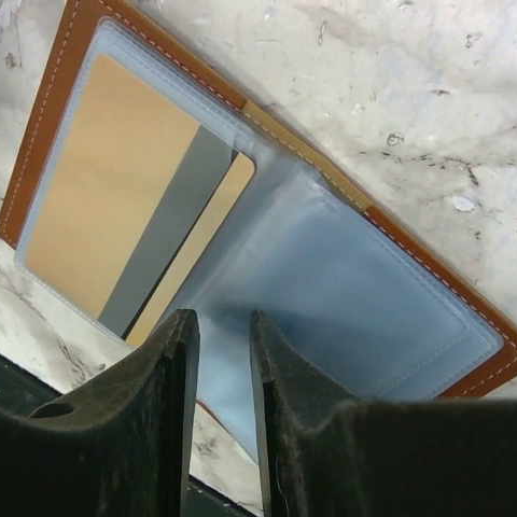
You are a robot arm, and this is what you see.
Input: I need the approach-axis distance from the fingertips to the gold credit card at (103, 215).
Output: 3.0 cm.
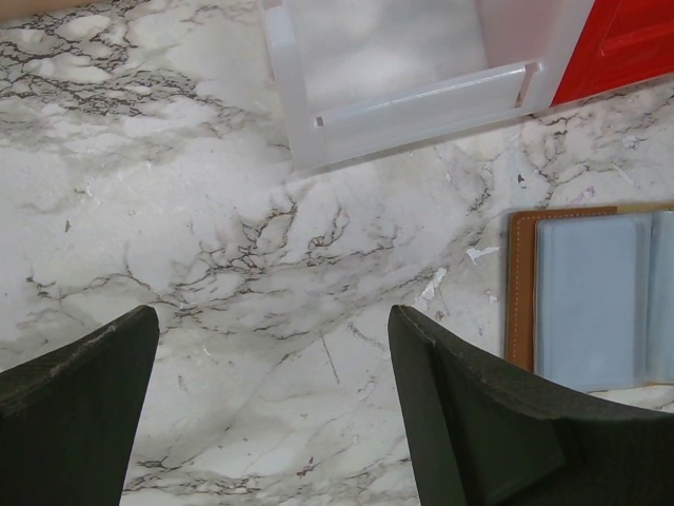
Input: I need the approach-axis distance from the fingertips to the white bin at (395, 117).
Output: 8.9 cm.
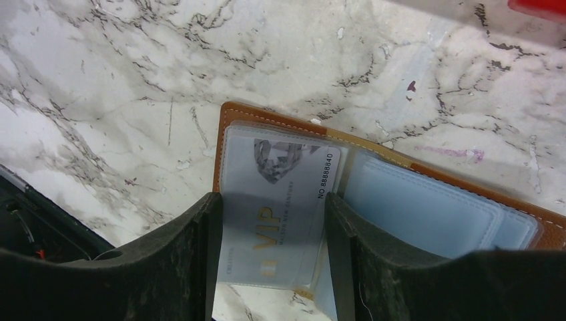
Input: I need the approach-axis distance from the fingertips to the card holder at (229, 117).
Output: 4.2 cm.
